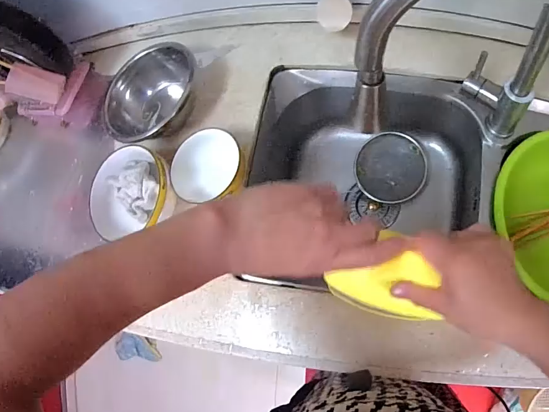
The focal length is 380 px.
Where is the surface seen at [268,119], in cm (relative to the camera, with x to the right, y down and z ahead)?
(-1.5, -14.9, 64.7)

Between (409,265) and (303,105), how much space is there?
0.44 meters

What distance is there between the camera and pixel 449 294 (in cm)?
26.6

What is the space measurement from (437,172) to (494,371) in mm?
404

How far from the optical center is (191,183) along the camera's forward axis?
58.4 cm

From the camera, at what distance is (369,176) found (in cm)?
74.4

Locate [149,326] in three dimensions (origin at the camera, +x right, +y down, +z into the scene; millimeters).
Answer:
(-216, 187, 590)

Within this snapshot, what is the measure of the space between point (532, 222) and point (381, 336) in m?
0.34

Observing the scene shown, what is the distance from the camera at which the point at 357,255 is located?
0.28m

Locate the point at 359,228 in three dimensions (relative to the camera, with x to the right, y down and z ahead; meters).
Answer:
(0.064, 0.017, 0.283)

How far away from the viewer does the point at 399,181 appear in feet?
2.38

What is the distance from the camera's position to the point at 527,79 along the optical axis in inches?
15.45

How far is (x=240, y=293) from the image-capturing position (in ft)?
1.86

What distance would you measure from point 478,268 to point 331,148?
0.54 meters

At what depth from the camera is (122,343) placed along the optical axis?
1378 millimetres

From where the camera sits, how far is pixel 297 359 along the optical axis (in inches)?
20.58

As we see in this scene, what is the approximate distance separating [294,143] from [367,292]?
0.45 m
